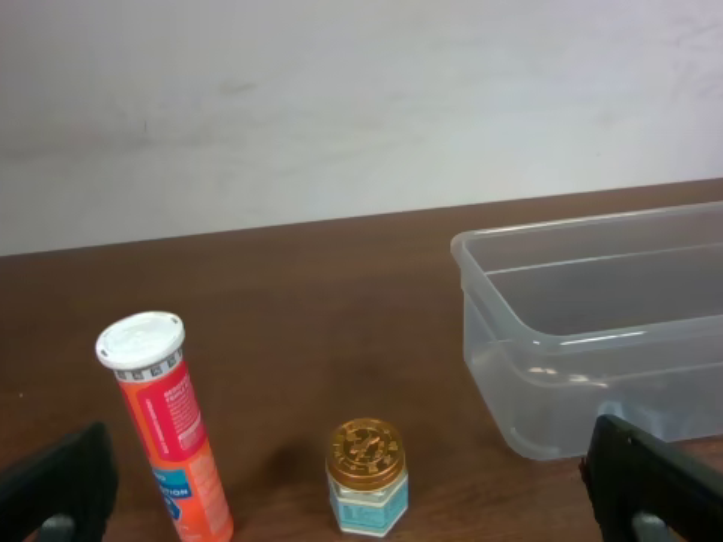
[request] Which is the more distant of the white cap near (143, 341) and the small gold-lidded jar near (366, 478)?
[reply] The small gold-lidded jar.
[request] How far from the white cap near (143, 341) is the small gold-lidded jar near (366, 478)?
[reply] About 12.1 cm.
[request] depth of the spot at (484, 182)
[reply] About 63.9 cm.
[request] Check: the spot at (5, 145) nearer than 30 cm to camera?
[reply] No.
